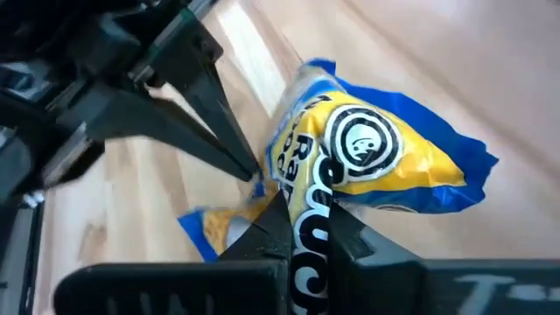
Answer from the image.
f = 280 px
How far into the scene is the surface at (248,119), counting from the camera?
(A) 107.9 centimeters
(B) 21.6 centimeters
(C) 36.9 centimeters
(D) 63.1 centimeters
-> B
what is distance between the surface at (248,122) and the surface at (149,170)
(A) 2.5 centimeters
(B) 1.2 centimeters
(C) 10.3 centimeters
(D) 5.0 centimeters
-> C
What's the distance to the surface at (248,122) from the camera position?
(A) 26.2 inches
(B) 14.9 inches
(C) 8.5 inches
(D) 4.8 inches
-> C
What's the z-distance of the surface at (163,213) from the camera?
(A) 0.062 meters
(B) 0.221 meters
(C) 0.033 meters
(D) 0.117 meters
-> B
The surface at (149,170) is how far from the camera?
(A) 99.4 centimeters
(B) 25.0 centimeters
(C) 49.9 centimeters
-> B
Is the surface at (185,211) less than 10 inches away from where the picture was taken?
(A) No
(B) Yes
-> B
